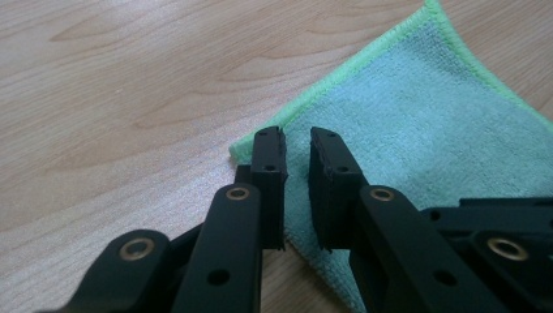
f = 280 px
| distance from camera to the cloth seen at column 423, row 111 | 11.9 centimeters |
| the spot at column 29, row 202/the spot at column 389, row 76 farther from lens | the spot at column 389, row 76 |
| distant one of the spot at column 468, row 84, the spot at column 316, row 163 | the spot at column 468, row 84 |
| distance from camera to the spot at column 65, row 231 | 9.6 centimeters |
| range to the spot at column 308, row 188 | 10.2 centimeters |
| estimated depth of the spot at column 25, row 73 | 11.3 centimeters |
